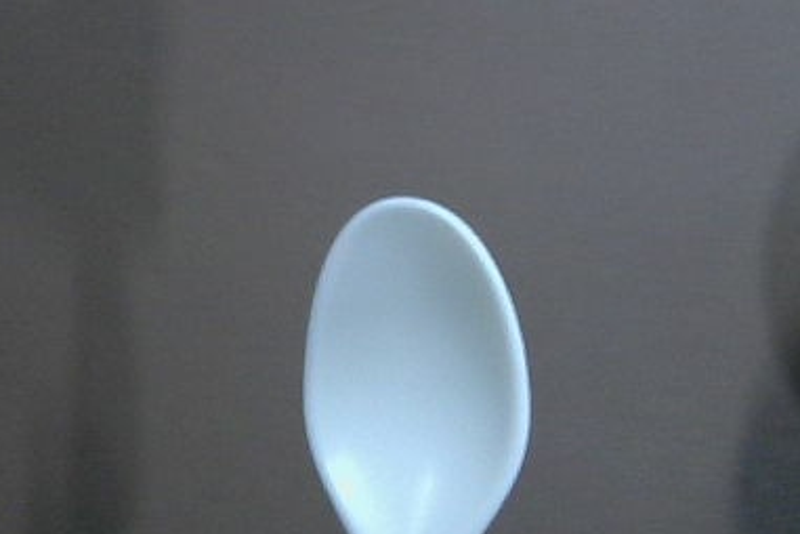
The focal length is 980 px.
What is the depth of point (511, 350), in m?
0.161
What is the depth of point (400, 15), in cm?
27.3
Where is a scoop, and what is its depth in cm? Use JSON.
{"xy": [416, 383], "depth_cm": 15.8}
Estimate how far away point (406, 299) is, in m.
0.165
